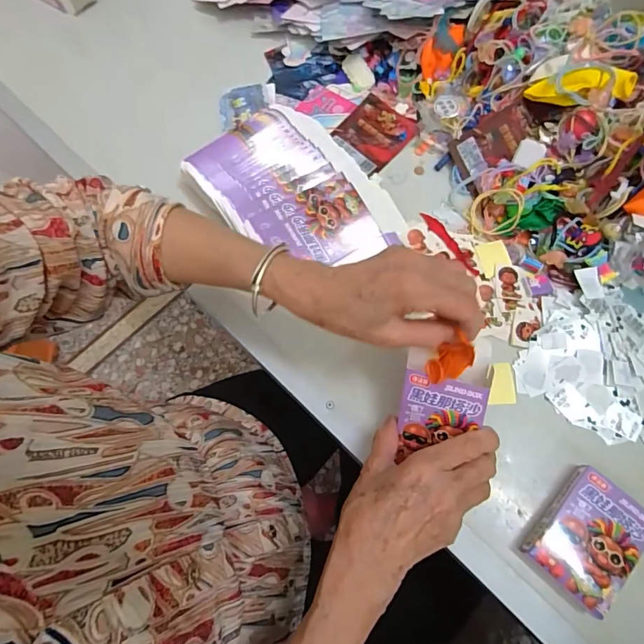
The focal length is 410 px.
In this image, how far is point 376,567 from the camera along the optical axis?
0.846 ft

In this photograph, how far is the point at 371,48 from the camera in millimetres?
553

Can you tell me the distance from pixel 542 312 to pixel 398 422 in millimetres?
193

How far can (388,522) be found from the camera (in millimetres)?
261

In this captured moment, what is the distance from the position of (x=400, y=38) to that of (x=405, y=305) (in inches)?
16.75

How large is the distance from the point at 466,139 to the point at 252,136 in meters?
0.24

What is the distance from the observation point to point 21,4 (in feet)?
2.24

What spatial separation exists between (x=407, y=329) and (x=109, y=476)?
21.0 cm

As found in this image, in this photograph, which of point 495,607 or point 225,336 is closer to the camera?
point 495,607

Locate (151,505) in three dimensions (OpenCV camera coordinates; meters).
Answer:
(-0.108, 0.119, 0.269)

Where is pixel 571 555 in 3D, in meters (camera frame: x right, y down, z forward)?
(0.194, 0.181, 0.293)

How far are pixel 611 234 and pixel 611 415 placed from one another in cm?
17.0

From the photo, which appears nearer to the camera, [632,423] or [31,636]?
[31,636]

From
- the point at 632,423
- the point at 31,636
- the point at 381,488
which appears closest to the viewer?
the point at 31,636

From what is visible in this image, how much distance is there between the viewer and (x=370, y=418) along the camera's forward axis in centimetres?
37.6

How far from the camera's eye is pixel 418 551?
26.2 cm

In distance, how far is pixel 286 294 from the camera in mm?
292

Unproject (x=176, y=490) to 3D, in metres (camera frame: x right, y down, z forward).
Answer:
(-0.101, 0.119, 0.294)

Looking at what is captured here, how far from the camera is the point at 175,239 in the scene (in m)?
0.32

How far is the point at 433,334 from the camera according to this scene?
0.955 ft

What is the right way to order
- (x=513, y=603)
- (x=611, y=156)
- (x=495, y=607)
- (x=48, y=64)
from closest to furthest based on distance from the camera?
1. (x=513, y=603)
2. (x=611, y=156)
3. (x=48, y=64)
4. (x=495, y=607)

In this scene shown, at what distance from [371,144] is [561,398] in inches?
14.00

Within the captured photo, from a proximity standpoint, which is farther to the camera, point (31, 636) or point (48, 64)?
point (48, 64)
